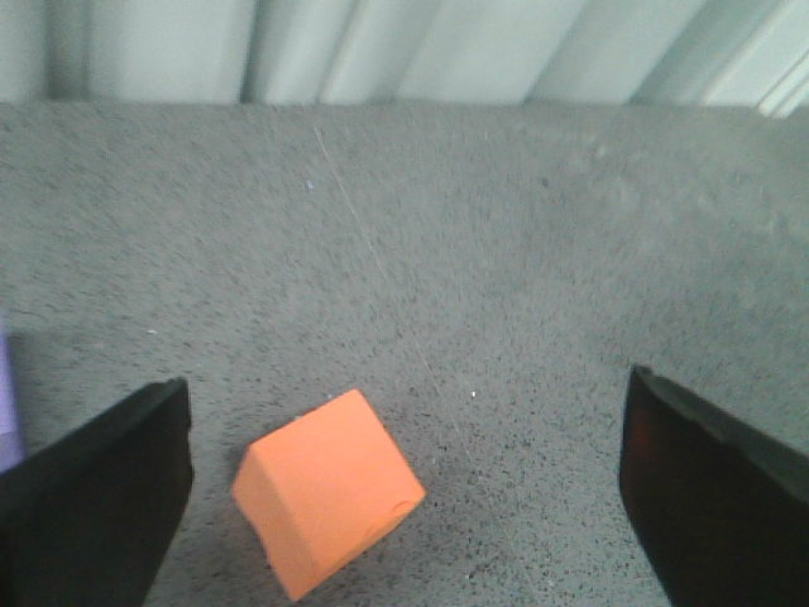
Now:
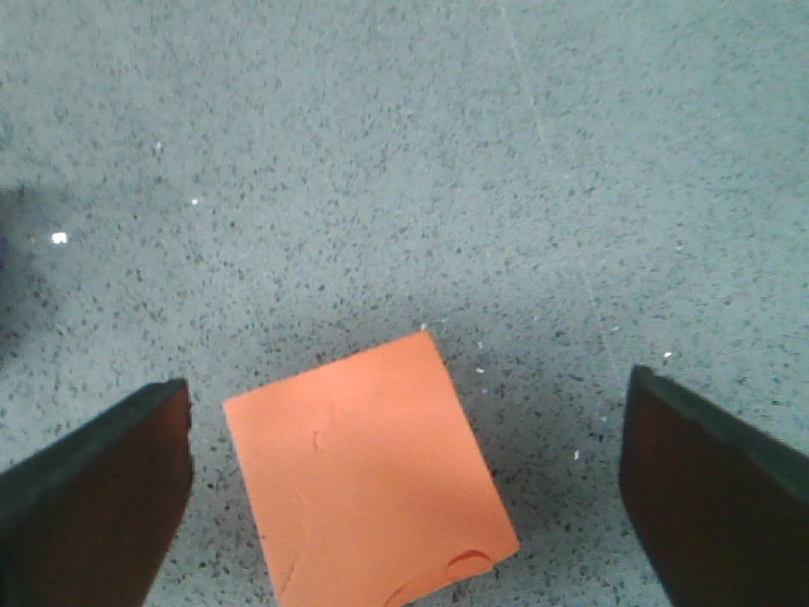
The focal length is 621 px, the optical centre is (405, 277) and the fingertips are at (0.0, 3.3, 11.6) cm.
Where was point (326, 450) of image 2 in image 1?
[314, 463]
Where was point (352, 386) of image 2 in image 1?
[320, 425]
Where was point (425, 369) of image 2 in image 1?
[360, 409]
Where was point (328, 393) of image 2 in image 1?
[308, 431]
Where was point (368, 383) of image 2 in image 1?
[329, 422]
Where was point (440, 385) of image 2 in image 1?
[370, 415]
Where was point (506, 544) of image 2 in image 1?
[419, 493]
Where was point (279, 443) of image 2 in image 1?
[290, 460]
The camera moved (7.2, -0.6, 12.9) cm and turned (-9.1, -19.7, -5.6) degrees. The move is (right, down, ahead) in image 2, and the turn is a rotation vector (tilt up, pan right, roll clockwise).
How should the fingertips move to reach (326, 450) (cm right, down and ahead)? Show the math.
Same point in image 1: (314, 463)
Lens distortion: small
Corrected for the turn = (314, 463) rotated by (9.1, 19.7, 5.6) degrees = (517, 360)
Parallax in x = 517 − 326 = 191 px
Pixels from centre = 517 − 405 = 112 px
Depth = (focal length × move right − pixels from centre × move ahead) / parallax = (621 × 7.2 − 112 × 12.9) / 191 = (4471.2 − 1444.8) / 191 = 3026.4 / 191 = 15.8 cm
Right of the camera = (x − centre x) × depth / focal length = (326 − 405) × 15.8 / 621 = -2.0 cm
Down from the camera = (y − centre y) × depth / focal length = (450 − 277) × 15.8 / 621 = 4.4 cm
From the fingertips = (right, down, depth) − fingertips = (-2.0, 4.4, 15.8) − (0.0, 3.3, 11.6) = (-2.0, 1.1, 4.2) cm
Between the fingers? no
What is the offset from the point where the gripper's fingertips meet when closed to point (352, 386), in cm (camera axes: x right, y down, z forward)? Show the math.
Same point in image 1: (320, 425)
Lens distortion: small
Corrected for the turn = (320, 425) rotated by (9.1, 19.7, 5.6) degrees = (526, 326)
Parallax in x = 526 − 352 = 174 px
Pixels from centre = 526 − 405 = 121 px
Depth = (focal length × move right − pixels from centre × move ahead) / parallax = (621 × 7.2 − 121 × 12.9) / 174 = (4471.2 − 1560.9) / 174 = 2910.3 / 174 = 16.7 cm
Right of the camera = (x − centre x) × depth / focal length = (352 − 405) × 16.7 / 621 = -1.4 cm
Down from the camera = (y − centre y) × depth / focal length = (386 − 277) × 16.7 / 621 = 2.9 cm
From the fingertips = (right, down, depth) − fingertips = (-1.4, 2.9, 16.7) − (0.0, 3.3, 11.6) = (-1.4, -0.4, 5.1) cm
Between the fingers? no
